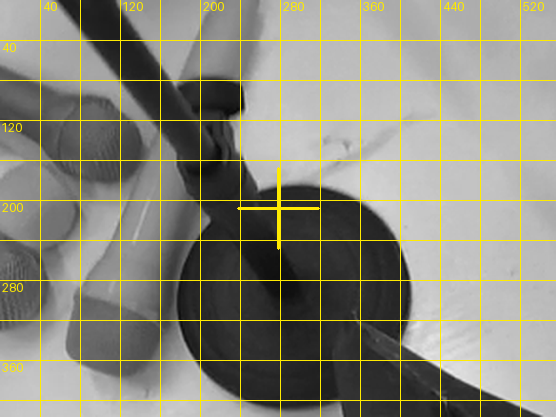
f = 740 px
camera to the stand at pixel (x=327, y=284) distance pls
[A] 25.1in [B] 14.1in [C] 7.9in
[B]
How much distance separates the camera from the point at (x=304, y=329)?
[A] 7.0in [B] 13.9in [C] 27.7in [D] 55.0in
[B]
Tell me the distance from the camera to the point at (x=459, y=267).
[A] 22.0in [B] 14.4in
[B]
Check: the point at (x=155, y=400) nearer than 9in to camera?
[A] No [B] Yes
[A]
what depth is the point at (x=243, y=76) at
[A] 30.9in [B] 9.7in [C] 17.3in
[C]
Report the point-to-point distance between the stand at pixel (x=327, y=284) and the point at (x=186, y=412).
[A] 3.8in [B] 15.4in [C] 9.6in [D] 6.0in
[A]
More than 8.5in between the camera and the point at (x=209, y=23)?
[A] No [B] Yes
[B]
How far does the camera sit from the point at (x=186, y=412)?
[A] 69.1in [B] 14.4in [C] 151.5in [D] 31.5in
[B]
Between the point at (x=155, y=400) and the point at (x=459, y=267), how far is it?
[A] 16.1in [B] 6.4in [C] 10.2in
[B]
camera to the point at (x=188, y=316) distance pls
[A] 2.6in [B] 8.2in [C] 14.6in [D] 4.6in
[C]
